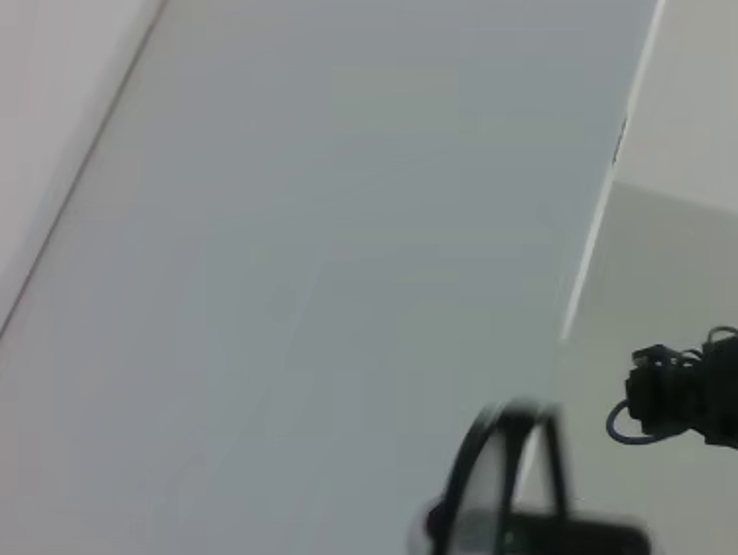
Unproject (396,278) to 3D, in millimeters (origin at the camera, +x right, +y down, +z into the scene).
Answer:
(20, 1, 890)

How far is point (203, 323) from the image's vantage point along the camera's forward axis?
0.88 meters

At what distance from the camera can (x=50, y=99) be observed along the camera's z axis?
34.66 inches

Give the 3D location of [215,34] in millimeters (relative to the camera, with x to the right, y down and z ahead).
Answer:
(-122, -195, 990)

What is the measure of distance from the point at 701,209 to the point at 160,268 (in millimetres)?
1377

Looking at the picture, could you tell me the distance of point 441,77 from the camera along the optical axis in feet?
3.18

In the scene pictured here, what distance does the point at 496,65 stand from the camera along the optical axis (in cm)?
97.3

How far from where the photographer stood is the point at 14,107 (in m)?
0.84

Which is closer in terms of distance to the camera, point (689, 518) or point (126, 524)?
point (126, 524)

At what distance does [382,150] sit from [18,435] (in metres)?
0.34

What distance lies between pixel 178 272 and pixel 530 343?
26.4 cm

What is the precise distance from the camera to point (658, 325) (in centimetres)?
197.7

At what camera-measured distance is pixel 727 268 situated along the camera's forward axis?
201.2 cm

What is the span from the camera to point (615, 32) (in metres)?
0.99

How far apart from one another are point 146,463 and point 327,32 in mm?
383

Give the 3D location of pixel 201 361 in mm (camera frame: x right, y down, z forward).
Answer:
(-119, 60, 863)

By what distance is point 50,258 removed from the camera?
899 millimetres

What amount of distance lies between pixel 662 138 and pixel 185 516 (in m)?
1.51

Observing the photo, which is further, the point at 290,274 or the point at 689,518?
the point at 689,518

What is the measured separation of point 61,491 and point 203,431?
0.331 feet
